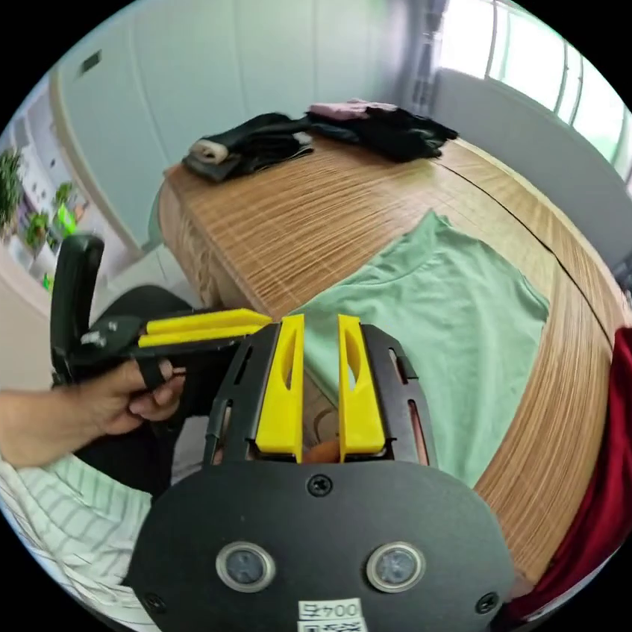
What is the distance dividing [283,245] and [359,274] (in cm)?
15.8

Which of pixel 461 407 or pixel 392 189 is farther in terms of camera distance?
pixel 392 189

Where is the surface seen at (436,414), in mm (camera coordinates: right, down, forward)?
(157, 128, 224)

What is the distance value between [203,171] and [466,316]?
78.8 centimetres

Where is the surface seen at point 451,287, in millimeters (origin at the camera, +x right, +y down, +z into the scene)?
(236, -53, 316)

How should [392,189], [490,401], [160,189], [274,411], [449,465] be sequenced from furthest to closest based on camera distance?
[160,189], [392,189], [490,401], [449,465], [274,411]

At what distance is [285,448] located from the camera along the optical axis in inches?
2.27

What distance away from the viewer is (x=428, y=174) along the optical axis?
1.848 ft

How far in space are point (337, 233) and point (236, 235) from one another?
0.671 ft

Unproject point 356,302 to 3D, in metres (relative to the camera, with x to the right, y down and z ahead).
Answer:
(0.056, -0.019, 0.287)

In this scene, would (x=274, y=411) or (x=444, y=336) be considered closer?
(x=274, y=411)

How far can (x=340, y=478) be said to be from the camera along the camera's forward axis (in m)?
0.044

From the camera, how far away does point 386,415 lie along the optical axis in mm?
65

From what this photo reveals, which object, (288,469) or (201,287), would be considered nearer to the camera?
(288,469)

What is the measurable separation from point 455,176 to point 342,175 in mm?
484

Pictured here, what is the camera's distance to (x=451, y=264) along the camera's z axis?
0.340 meters

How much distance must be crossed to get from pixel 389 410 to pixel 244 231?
42.6 cm

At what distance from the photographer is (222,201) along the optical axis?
1.504 feet

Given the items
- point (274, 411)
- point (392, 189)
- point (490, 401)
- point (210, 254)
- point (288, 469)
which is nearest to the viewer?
point (288, 469)

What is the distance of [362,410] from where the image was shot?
0.068 meters

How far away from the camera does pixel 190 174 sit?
0.566m

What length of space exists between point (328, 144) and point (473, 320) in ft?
2.672

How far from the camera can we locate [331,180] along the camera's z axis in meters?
0.501
